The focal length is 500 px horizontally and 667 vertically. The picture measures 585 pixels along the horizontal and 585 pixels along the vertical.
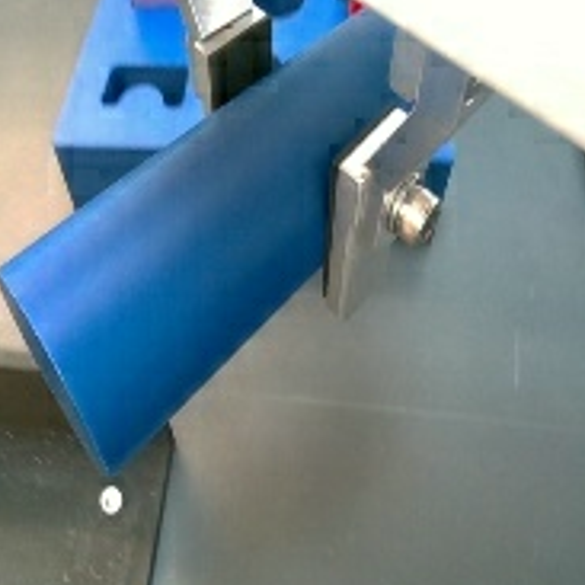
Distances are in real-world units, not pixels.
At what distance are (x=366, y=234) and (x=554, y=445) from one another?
0.199 m

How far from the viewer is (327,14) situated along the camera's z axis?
0.341 meters

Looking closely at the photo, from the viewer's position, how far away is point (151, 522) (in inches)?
8.97

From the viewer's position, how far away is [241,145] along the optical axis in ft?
0.375

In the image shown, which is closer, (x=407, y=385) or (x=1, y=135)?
(x=407, y=385)

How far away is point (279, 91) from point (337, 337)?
171 mm

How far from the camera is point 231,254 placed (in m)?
0.107

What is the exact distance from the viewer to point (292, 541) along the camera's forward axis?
23.2cm

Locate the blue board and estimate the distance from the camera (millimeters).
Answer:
(145, 107), 296 millimeters

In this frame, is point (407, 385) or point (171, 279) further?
point (407, 385)

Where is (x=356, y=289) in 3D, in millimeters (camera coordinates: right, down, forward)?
(16, 0, 125)

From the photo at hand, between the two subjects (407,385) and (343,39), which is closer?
(343,39)

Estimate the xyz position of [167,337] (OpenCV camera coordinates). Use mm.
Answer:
(-25, 7, 99)

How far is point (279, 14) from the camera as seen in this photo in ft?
1.243

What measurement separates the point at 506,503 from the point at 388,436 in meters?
0.061

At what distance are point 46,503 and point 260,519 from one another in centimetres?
10.3

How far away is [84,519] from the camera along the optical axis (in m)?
0.227

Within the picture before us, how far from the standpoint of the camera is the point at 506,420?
264 millimetres
